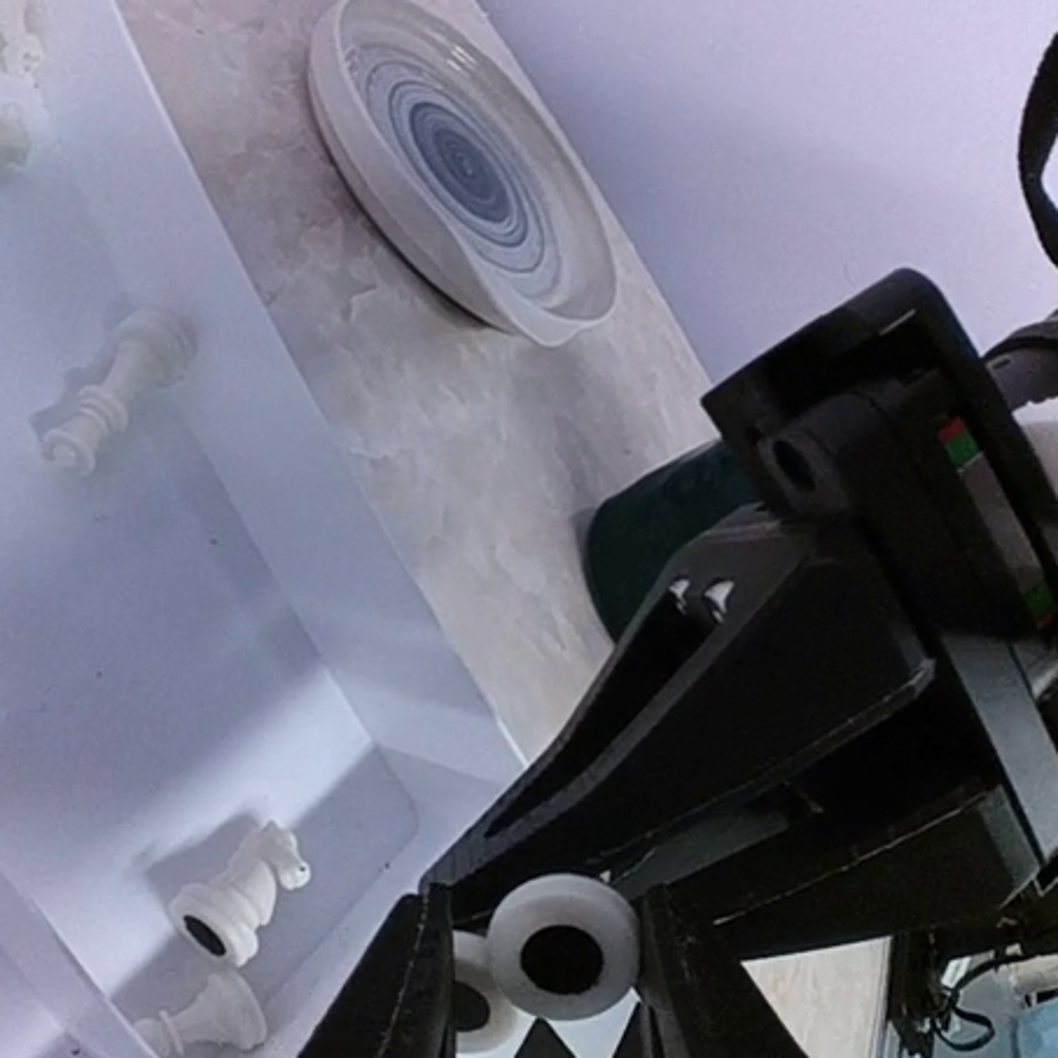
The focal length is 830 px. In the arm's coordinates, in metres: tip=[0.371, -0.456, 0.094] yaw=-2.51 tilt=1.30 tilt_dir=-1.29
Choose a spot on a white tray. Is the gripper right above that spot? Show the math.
White tray: at (253, 657)
Where the gripper would land: (545, 925)
Gap right in the picture ≈ -0.004 m
Gap up in the picture ≈ 0.065 m
Picture right, in the arm's axes = (cos(yaw), sin(yaw)) = (cos(-2.51), sin(-2.51)) = (-0.807, -0.590)
Picture up, in the arm's axes = (-sin(yaw), cos(yaw)) = (0.590, -0.807)
Move = gap right * picture right + gap up * picture up = -0.004 * (-0.807, -0.590) + 0.065 * (0.590, -0.807) = (0.042, -0.050) m
New position = tip + move = (0.371, -0.456) + (0.042, -0.050) = (0.413, -0.506) m
Distance to move = sqrt(0.042^2 + (-0.050)^2) = 0.065 m
Lined up (within 0.02 m)? 0.065 >= 0.02, so no
